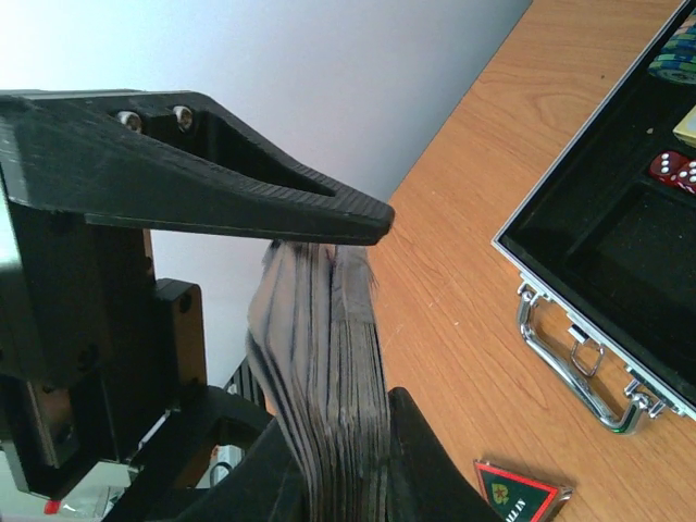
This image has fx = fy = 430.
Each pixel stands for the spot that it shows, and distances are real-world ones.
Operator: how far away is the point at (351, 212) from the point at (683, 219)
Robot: ~254mm
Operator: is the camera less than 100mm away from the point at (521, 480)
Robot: nope
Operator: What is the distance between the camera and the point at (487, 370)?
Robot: ~330mm
